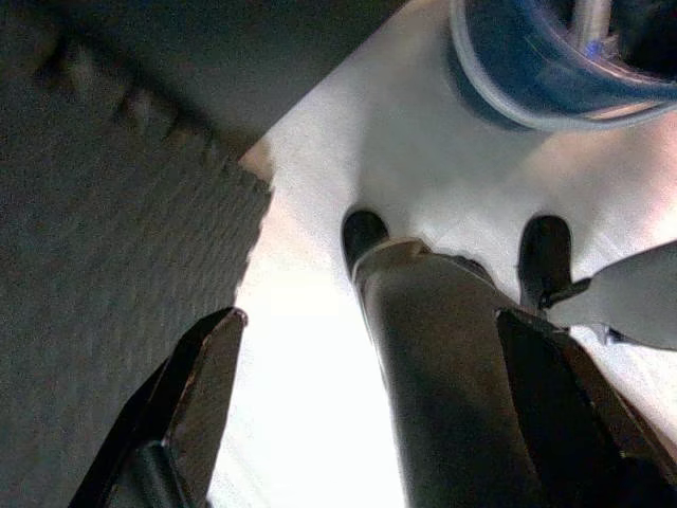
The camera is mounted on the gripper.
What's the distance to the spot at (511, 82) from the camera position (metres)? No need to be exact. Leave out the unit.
0.39
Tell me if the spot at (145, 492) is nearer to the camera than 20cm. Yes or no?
yes
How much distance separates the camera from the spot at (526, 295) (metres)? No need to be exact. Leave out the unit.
0.58
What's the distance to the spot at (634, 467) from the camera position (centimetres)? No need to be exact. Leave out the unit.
7
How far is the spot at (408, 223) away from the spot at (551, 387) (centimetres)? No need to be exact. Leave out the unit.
53
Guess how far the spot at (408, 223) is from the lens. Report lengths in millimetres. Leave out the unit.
610
